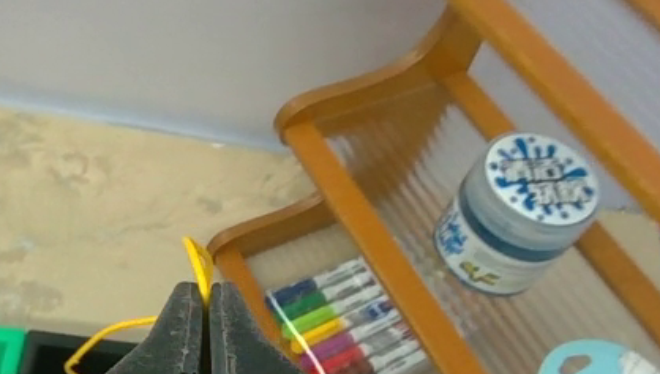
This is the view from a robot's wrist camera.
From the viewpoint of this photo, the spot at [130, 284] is 20.9 in away.
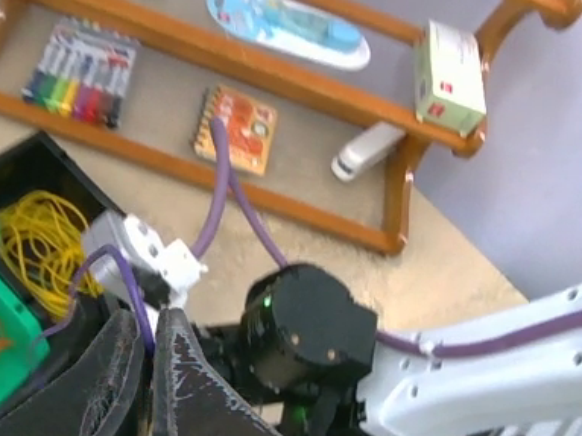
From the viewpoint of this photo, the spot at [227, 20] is 24.1 in away.
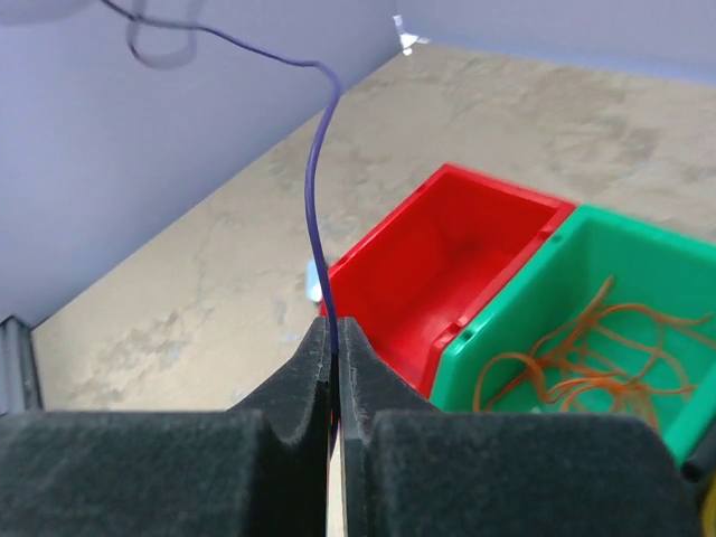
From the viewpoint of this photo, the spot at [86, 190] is 25.1 in away.
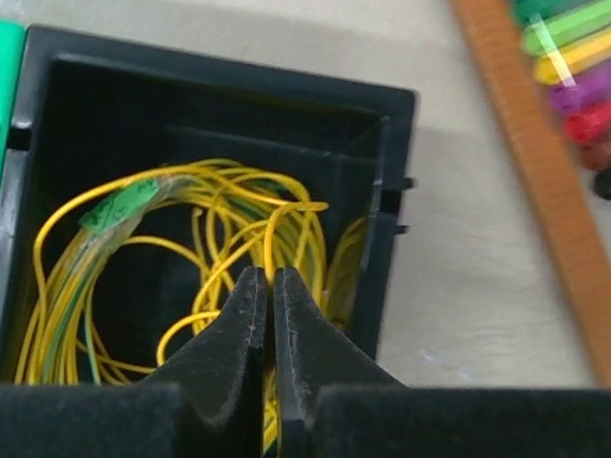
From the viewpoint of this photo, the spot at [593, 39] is 9.3 in away.
